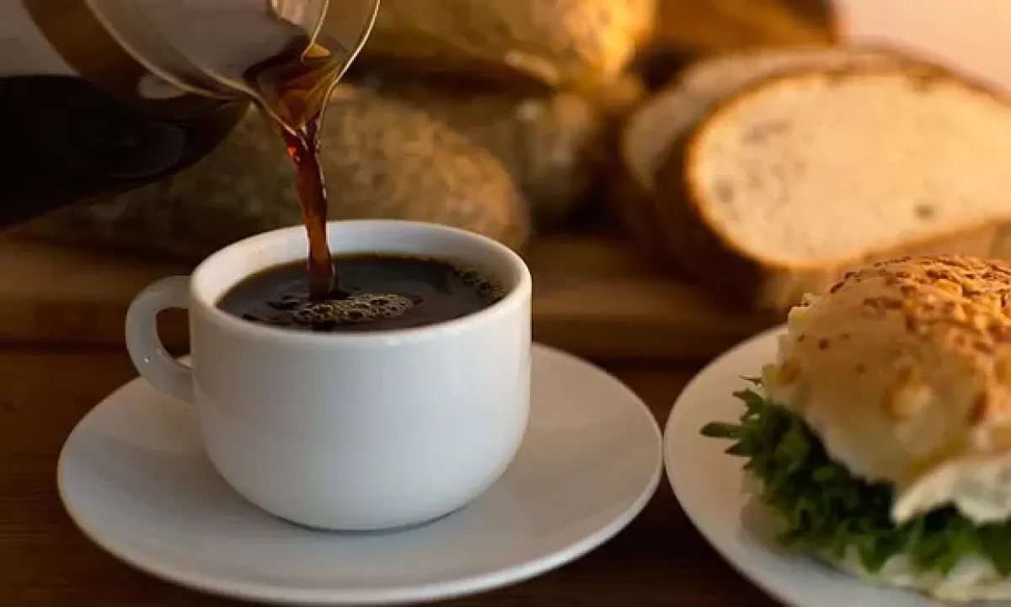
<question>Of the loaf of bread near (263,186) and the cup handle, which has the smaller depth?</question>
<answer>The cup handle.</answer>
<question>Is the surface at (346,449) or the surface at (793,91) the nearer one?</question>
<answer>The surface at (346,449).</answer>
<question>I'd like to know which is nearer the camera: the black coffee in cup near (365,293) or the surface at (486,197).</question>
<answer>The black coffee in cup near (365,293).</answer>
<question>Distance between the cup handle near (152,342) and the white ceramic coffee cup near (348,384) please</question>
<answer>79 millimeters.</answer>
<question>What depth does the camera see the white ceramic coffee cup near (348,384) at?</question>
<answer>436 millimeters.</answer>
<question>What distance is the surface at (1006,373) from the camera at?</question>
<answer>428 millimeters.</answer>
<question>Say how far the black coffee in cup near (365,293) is from the loaf of bread near (263,186).</question>
<answer>137 millimeters.</answer>
<question>dist the surface at (793,91) to the surface at (346,449)?</question>
<answer>315 millimeters.</answer>
